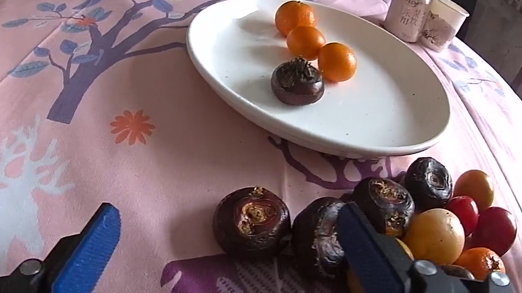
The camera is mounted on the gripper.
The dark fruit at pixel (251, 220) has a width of 4 centimeters.
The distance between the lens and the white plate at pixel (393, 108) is 25 centimeters.
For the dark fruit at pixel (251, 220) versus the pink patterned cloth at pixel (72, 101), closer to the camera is the dark fruit.
